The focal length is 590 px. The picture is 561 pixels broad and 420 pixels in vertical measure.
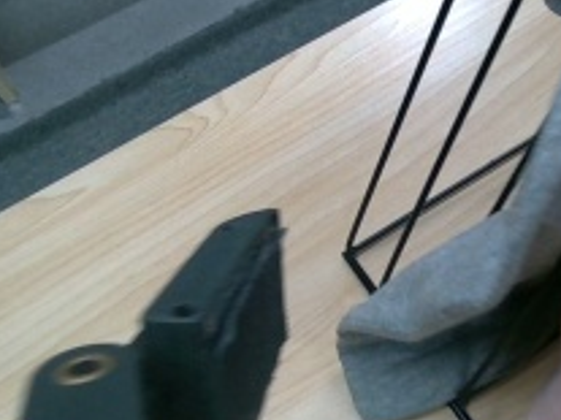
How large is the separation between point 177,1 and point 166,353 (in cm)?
149.1

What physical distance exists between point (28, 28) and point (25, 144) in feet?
1.229

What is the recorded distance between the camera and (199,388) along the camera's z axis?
7.2 cm

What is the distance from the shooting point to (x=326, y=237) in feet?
1.028

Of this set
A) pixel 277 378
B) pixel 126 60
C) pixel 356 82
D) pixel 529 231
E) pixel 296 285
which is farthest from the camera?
pixel 126 60

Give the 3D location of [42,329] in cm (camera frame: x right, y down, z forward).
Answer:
(-11.9, 6.1, 32.6)

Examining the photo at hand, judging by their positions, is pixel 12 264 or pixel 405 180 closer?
pixel 405 180

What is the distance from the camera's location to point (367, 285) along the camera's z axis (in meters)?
0.288

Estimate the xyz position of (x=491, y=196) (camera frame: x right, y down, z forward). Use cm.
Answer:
(11.3, -0.7, 30.2)

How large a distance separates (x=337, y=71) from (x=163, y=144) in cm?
11.7

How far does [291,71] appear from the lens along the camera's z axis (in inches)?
15.25

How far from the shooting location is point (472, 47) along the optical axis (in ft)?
1.191

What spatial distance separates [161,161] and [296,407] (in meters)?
0.175

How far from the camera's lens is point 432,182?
0.288m

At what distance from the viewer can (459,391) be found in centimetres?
24.2

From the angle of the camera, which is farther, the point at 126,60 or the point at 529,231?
the point at 126,60

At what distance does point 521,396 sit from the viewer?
24.3cm

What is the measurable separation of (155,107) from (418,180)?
1.031m

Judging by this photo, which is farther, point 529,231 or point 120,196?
point 120,196

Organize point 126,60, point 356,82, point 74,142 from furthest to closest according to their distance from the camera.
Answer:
point 126,60 > point 74,142 > point 356,82

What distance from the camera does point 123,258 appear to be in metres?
0.338

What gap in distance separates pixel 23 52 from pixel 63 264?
127.4 cm

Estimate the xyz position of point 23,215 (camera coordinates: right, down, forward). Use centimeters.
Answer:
(-14.5, 0.3, 37.2)
